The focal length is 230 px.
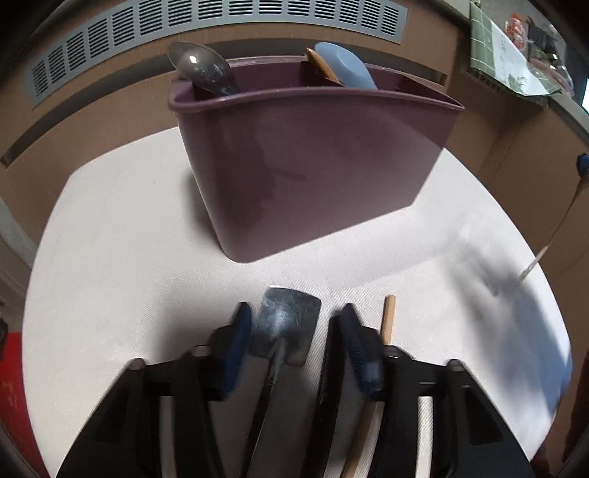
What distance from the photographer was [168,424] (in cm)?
8.0

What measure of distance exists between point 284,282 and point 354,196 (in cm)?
6.8

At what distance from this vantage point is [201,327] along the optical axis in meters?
0.117

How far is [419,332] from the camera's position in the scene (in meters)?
0.121

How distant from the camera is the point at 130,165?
0.203 m

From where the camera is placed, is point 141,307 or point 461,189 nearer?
point 141,307

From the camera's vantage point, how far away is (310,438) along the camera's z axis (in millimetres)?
86

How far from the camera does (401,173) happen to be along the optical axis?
5.29 inches

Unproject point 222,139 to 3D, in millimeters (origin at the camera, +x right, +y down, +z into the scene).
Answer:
(-25, -38, 69)

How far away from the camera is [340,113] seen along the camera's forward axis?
0.078m

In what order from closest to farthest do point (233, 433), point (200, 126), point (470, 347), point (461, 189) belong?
point (200, 126)
point (233, 433)
point (470, 347)
point (461, 189)

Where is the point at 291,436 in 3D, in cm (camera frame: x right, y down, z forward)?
(-0.2, 9.6, 8.6)

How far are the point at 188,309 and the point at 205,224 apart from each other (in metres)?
0.066

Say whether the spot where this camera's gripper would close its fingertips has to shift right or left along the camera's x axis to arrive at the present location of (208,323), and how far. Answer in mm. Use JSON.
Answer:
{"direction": "left", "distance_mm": 50}

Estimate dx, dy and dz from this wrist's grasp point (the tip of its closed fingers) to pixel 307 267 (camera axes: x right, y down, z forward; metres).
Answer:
(0.008, -0.023, 0.014)

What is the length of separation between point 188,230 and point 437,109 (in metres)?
0.187

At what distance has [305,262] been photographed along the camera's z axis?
146mm

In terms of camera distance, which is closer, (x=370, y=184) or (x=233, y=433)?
(x=233, y=433)

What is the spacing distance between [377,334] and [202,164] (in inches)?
3.91

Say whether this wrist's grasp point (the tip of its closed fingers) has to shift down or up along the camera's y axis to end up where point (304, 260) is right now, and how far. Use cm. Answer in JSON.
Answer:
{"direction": "up", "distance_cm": 2.7}

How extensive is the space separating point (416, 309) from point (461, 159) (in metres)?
0.649

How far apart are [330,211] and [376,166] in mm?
39

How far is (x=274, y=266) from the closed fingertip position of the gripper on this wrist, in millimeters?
30

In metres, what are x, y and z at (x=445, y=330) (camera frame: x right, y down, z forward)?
(0.102, 0.055, 0.121)

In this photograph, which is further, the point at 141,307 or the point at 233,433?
the point at 141,307

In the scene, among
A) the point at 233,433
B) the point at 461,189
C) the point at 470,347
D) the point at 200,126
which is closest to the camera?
the point at 200,126

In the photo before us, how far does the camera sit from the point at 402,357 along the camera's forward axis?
7.1cm
